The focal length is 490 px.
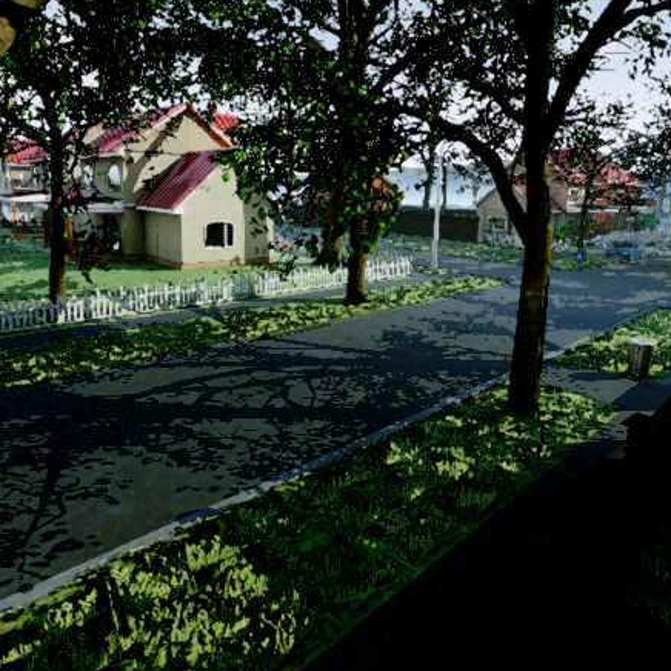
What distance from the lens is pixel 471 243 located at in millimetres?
44802

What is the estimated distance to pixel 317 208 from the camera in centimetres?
696

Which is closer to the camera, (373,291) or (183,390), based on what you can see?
(183,390)

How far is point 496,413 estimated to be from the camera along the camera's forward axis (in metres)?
10.9

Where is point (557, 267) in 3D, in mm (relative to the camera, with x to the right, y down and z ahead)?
(15413, -4856, 33464)

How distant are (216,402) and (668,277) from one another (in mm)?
31149

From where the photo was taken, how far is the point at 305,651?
18.2ft

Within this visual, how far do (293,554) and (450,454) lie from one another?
12.1ft

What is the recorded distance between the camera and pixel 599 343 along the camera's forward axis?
1627 centimetres

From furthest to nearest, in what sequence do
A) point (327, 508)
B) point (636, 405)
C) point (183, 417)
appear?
point (636, 405) > point (183, 417) > point (327, 508)

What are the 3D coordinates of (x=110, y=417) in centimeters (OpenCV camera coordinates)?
(-467, 164, 1061)

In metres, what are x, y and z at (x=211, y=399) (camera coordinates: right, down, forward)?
(-2.82, 1.39, 11.58)

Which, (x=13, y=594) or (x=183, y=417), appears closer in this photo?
(x=13, y=594)

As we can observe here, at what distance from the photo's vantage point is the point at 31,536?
7.24 m

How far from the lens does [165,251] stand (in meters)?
27.8

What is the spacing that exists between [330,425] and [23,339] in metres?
10.3

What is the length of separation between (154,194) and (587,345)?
23538mm

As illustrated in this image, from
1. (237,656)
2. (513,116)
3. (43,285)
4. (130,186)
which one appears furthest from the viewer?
(130,186)

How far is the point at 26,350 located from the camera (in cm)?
1413

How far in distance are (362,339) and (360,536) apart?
9.55m

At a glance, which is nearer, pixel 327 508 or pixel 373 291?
pixel 327 508

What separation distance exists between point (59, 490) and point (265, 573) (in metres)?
3.89

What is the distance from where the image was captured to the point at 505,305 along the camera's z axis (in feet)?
71.4
